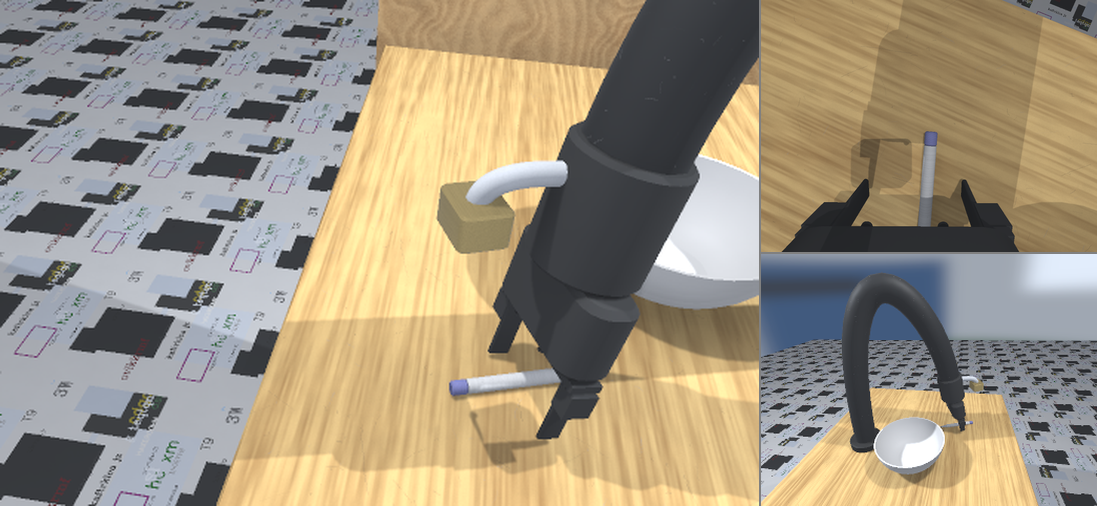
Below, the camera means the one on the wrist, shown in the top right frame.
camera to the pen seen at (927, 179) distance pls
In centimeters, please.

11.8

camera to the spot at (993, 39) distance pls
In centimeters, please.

12.9

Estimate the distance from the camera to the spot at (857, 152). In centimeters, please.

13.1

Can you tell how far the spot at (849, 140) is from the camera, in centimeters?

13.1

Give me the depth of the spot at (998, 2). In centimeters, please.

12.9

